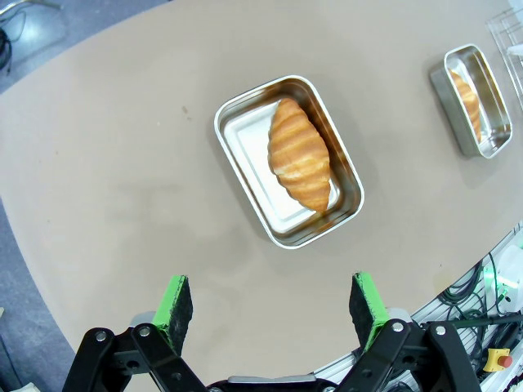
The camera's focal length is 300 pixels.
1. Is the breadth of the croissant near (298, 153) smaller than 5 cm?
No
